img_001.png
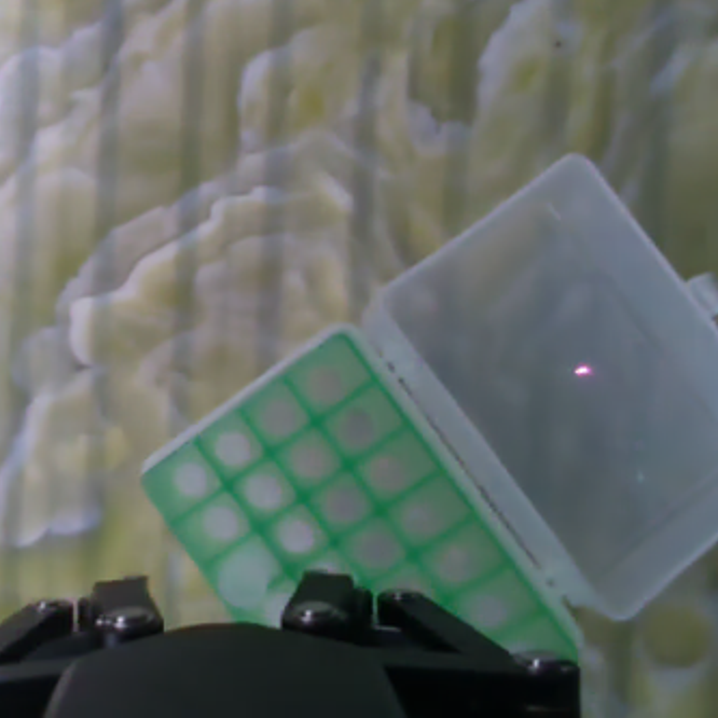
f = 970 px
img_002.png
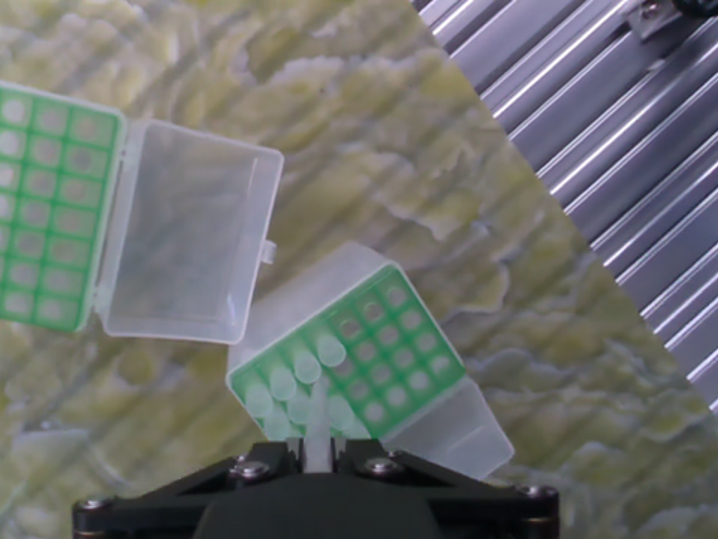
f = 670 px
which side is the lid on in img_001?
right
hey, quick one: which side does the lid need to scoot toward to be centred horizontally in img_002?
right
